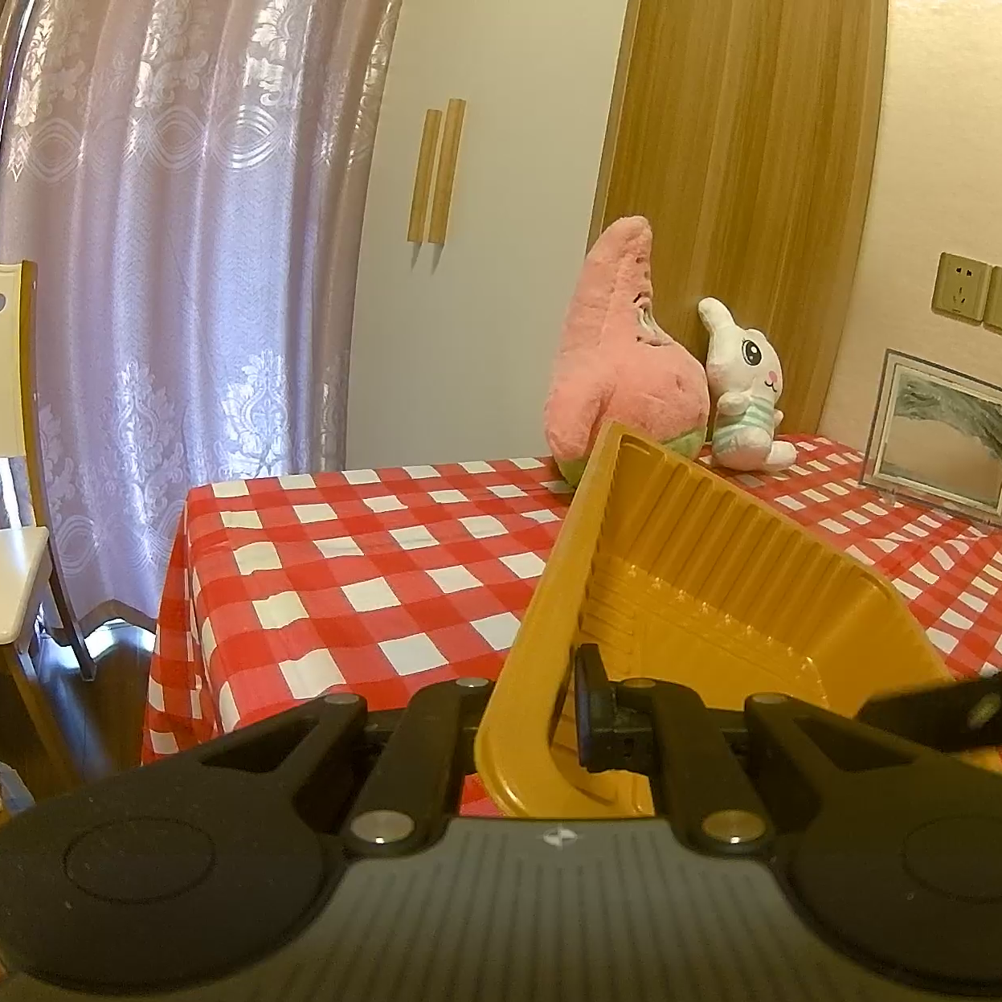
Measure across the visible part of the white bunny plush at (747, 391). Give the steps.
Actual span ≈ 16.1 cm
Endpoints: (741, 326), (755, 472)
Span in pixels = √((755 - 741)² + (472 - 326)²) = 147 px
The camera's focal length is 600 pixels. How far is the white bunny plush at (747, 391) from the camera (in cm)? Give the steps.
Distance from the camera = focal length × actual span / span in pixels = 600 × 16.1 / 147 = 65.7 cm
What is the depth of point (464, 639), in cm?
31.3
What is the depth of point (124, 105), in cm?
72.7
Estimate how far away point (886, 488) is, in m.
0.668
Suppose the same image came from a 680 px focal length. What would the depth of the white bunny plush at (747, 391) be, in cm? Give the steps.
Distance from the camera = focal length × actual span / span in pixels = 680 × 16.1 / 147 = 74.5 cm
